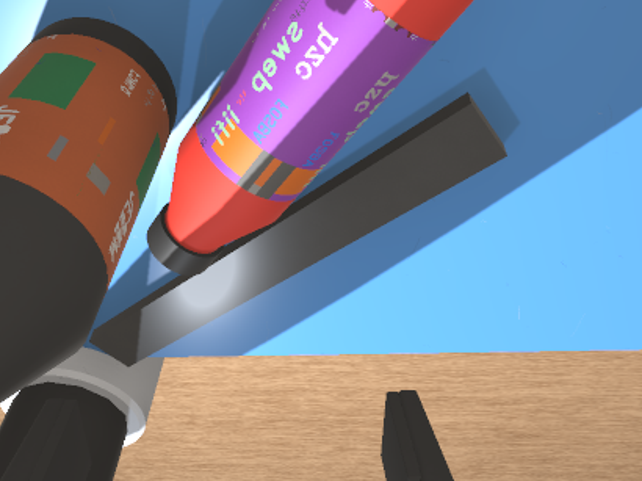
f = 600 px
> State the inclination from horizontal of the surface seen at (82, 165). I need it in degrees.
90
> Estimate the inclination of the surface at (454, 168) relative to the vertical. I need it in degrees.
90
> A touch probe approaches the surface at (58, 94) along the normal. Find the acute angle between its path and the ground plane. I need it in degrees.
0
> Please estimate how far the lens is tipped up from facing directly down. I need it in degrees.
41
